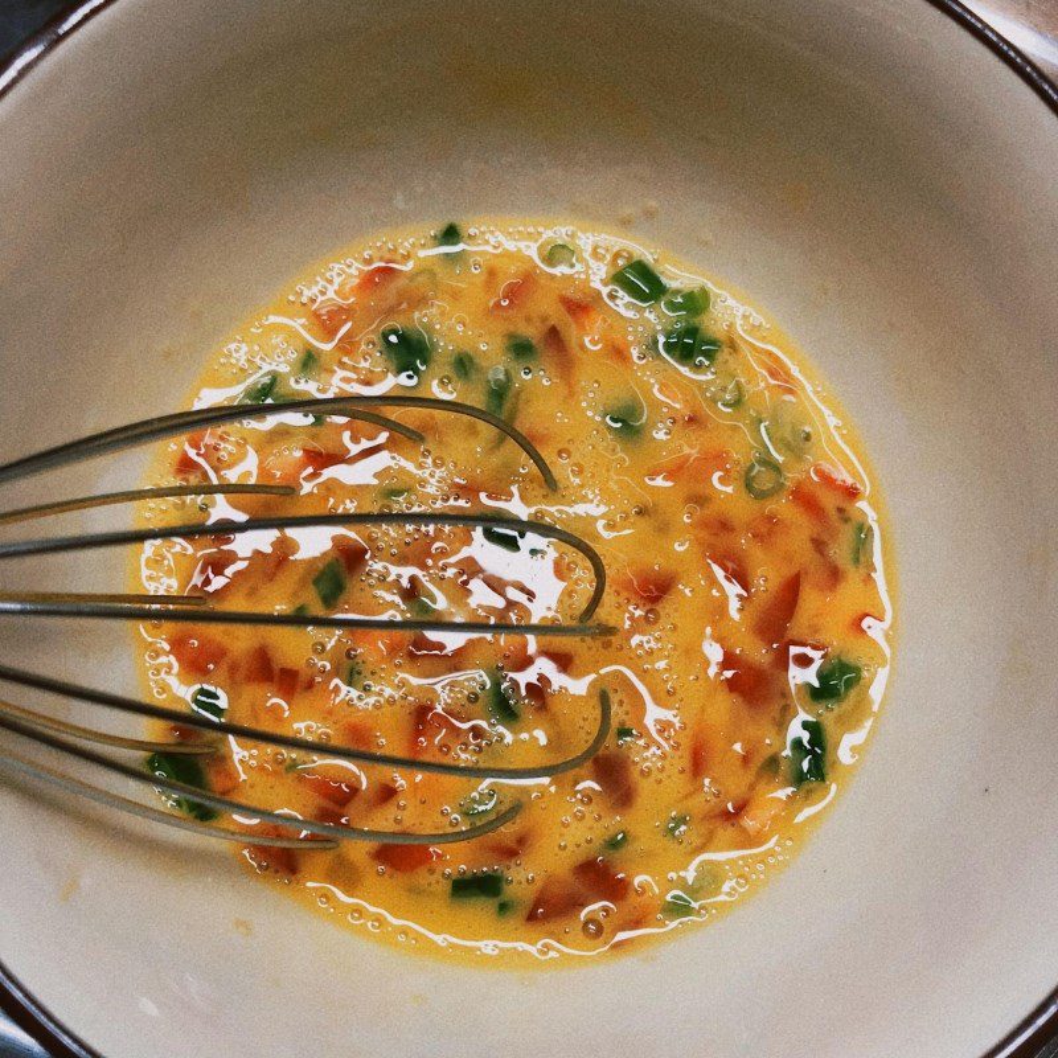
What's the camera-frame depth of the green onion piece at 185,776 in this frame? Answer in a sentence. The estimated depth of the green onion piece at 185,776 from the camera is 241 mm.
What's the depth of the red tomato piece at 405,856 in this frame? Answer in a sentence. The estimated depth of the red tomato piece at 405,856 from the camera is 241 mm.
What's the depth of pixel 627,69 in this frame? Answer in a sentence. The estimated depth of pixel 627,69 from the camera is 239 mm.
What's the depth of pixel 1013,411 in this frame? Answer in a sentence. The estimated depth of pixel 1013,411 from the camera is 234 mm.
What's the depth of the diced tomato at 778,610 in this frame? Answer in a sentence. The estimated depth of the diced tomato at 778,610 from the camera is 248 mm.
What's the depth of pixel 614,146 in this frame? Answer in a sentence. The estimated depth of pixel 614,146 from the camera is 251 mm.
